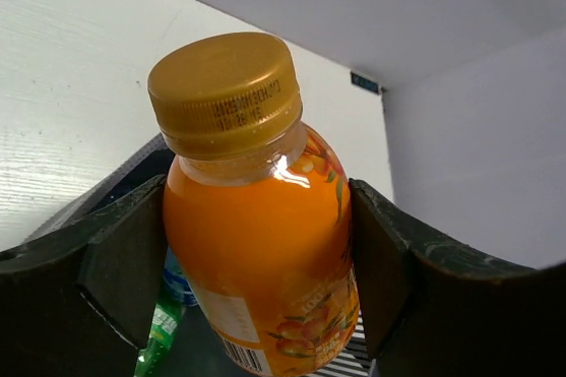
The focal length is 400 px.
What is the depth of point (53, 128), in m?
0.45
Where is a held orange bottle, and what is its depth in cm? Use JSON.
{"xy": [262, 270], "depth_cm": 11.0}
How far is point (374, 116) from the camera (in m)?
0.91
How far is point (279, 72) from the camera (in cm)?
9.8
